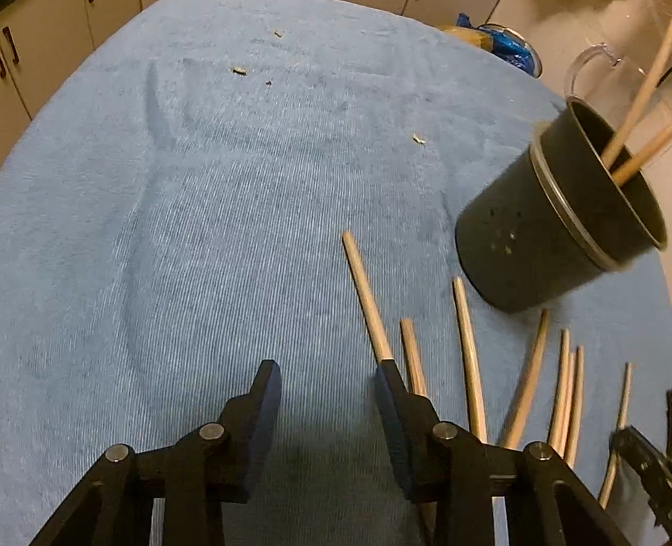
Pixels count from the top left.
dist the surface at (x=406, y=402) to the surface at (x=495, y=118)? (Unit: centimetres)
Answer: 28.8 cm
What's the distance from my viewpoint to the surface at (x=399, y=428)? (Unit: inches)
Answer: 3.3 in
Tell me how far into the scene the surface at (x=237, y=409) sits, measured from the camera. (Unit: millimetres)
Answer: 87 mm
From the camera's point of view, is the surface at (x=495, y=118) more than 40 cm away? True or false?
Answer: False
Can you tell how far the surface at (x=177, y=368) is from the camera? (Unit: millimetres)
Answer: 120 mm
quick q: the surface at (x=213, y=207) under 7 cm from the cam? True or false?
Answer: False
